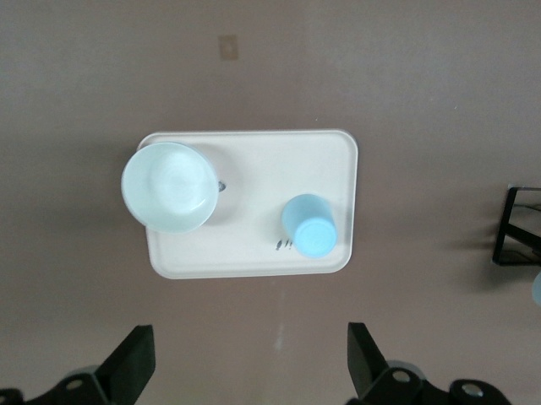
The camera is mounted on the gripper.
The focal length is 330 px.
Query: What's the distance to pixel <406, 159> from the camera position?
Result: About 479 millimetres
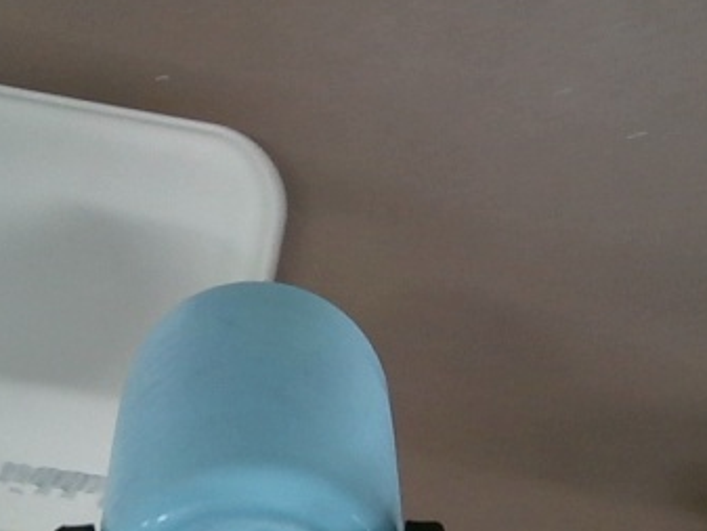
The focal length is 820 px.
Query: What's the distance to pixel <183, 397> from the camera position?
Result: About 161 millimetres
